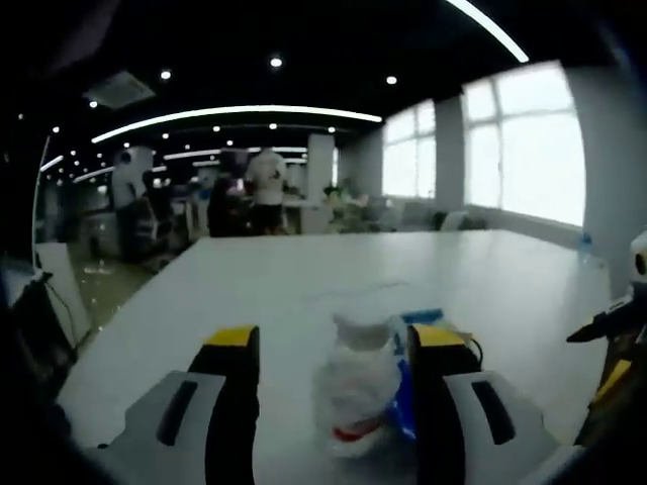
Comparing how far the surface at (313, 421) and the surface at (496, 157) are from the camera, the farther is the surface at (496, 157).
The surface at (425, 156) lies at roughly 3.20 m from the camera.
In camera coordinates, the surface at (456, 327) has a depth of 0.33 m.
